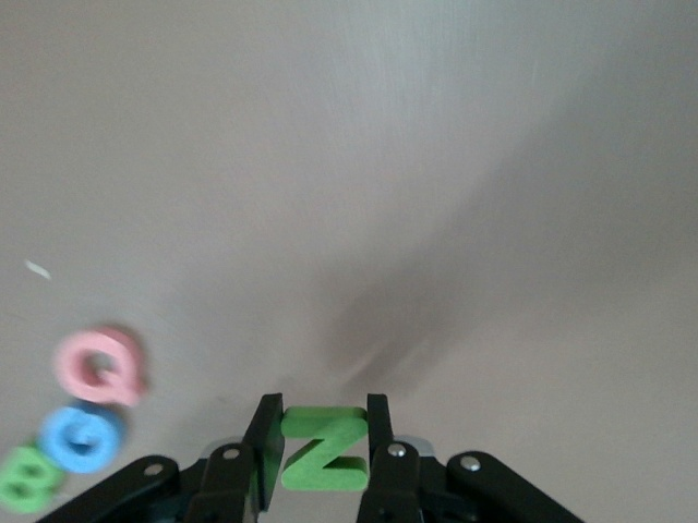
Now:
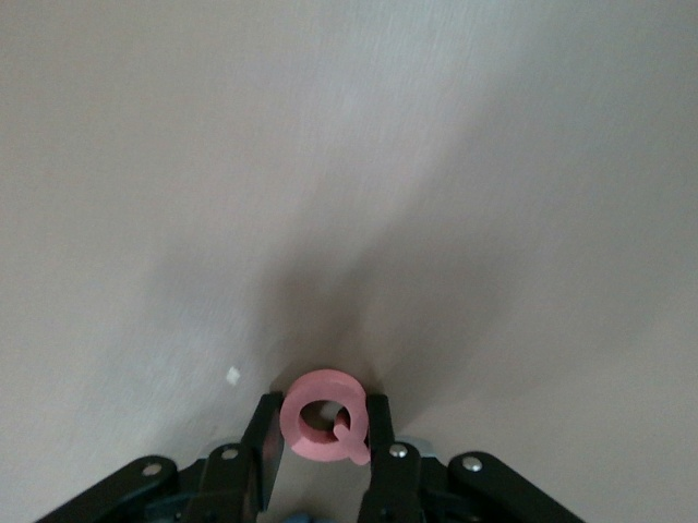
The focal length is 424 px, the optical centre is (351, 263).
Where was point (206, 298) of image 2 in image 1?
[18, 194]
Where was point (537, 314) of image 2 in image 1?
[292, 245]
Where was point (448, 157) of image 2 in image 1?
[228, 105]
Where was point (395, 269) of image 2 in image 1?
[179, 191]
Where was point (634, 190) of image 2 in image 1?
[373, 153]
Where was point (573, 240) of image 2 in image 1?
[324, 187]
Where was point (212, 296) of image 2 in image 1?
[23, 194]
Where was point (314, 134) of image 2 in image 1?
[122, 70]
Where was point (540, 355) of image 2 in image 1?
[293, 281]
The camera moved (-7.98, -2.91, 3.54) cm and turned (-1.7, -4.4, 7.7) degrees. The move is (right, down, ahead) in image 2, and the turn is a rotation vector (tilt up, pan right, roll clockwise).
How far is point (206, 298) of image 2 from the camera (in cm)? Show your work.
In image 1: (18, 194)
Lens distortion: small
Corrected for the turn = (18, 194) rotated by (1.7, 4.4, -7.7) degrees = (60, 226)
Disparity in x = 60 − 206 = -146 px
Pixels from centre = 60 − 351 = -291 px
Depth = (focal length × move right − pixels from centre × move ahead) ÷ disparity = (424 × (-7.98) − (-291) × 3.54) ÷ (-146) = (-3383.52 − (-1030.14)) ÷ (-146) = -2353.38 ÷ (-146) = 16.1 cm
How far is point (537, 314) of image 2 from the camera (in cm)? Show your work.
In image 1: (292, 245)
Lens distortion: small
Corrected for the turn = (292, 245) rotated by (1.7, 4.4, -7.7) degrees = (322, 238)
Disparity in x = 322 − 537 = -215 px
Pixels from centre = 322 − 351 = -29 px
Depth = (focal length × move right − pixels from centre × move ahead) ÷ disparity = (424 × (-7.98) − (-29) × 3.54) ÷ (-215) = (-3383.52 − (-102.66)) ÷ (-215) = -3280.86 ÷ (-215) = 15.3 cm
